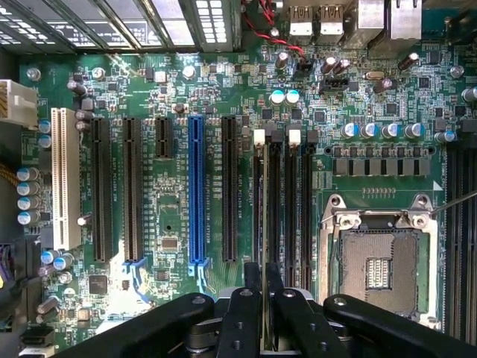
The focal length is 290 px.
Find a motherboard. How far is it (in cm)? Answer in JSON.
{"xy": [179, 168], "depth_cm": 19.0}
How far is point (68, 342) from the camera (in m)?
0.193
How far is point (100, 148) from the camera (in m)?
0.181
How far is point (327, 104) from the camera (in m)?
0.187
